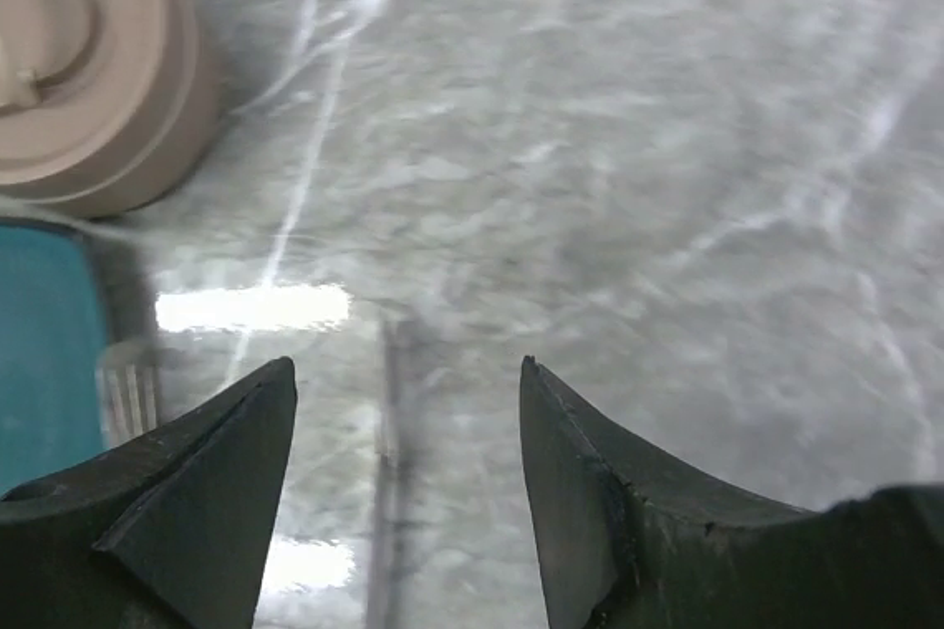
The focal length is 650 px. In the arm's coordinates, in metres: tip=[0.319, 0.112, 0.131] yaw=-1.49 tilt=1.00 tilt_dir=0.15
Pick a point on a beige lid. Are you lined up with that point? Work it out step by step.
Beige lid: pixel (52, 76)
Going straight down, the gripper lands at: (446, 377)
Offset right in the image ≈ -0.135 m
Offset up in the image ≈ 0.104 m
Image right, in the arm's axes = (cos(yaw), sin(yaw)) = (cos(-1.49), sin(-1.49)) = (0.081, -0.997)
Image up, in the arm's axes = (-sin(yaw), cos(yaw)) = (0.997, 0.081)
Move = offset right * image right + offset up * image up = -0.135 * (0.081, -0.997) + 0.104 * (0.997, 0.081) = (0.093, 0.143) m
Target = tip + move = (0.319, 0.112) + (0.093, 0.143) = (0.412, 0.255) m
Length of the move = sqrt(0.093^2 + 0.143^2) = 0.171 m
Lined up (within 0.02 m)? 0.171 >= 0.02, so no
